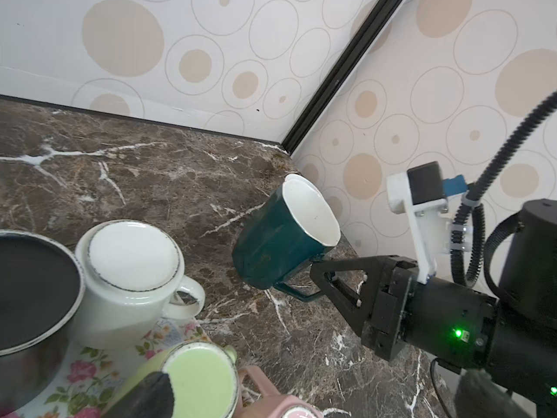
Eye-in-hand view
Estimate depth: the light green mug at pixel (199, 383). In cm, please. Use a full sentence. As far as I can tell, the light green mug at pixel (199, 383) is 19.7cm from the camera.
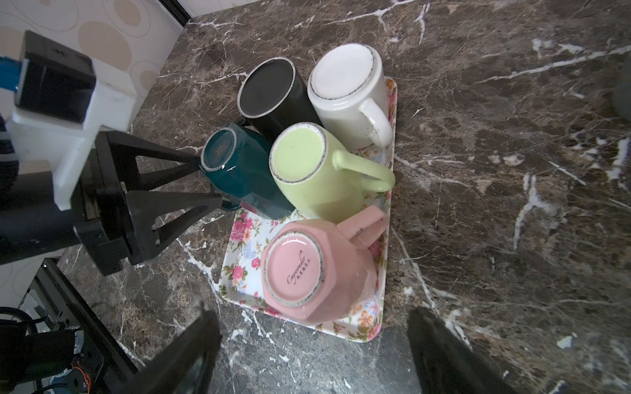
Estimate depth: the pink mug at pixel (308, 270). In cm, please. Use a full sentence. As far as I can tell, the pink mug at pixel (308, 270) is 15.0cm from the camera.
